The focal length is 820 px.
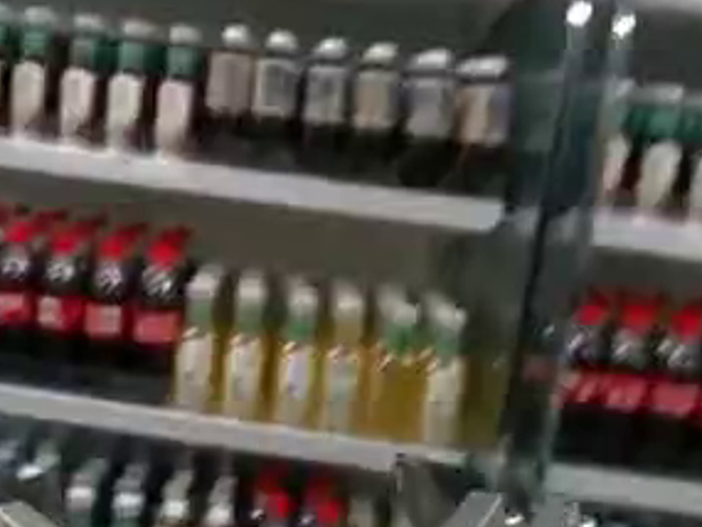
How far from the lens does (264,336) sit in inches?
47.18

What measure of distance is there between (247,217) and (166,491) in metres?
0.521

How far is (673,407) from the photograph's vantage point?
1.243m

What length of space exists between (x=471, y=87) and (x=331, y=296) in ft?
1.168

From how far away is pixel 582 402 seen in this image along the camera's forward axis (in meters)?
1.224

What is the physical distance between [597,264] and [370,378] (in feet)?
1.655

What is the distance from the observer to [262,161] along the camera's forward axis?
120.7cm

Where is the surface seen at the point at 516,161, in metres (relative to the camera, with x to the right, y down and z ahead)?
(0.220, -0.139, 1.184)

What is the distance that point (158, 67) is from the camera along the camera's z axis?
1186mm

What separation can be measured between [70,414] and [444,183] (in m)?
0.642

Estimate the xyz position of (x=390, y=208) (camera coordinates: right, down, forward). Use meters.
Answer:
(0.050, -0.076, 1.172)

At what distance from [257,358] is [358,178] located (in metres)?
0.301

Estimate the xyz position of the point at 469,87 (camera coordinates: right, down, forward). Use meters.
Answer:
(0.159, -0.244, 1.197)

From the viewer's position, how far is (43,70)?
1.141 metres

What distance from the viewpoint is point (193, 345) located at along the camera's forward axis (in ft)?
3.835

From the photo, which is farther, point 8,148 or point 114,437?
point 114,437

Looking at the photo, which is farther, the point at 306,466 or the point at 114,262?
the point at 306,466

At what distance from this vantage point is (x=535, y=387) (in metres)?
1.112

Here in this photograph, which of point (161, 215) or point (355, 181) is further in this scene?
point (161, 215)

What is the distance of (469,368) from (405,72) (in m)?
0.435

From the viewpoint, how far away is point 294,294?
120.0 cm
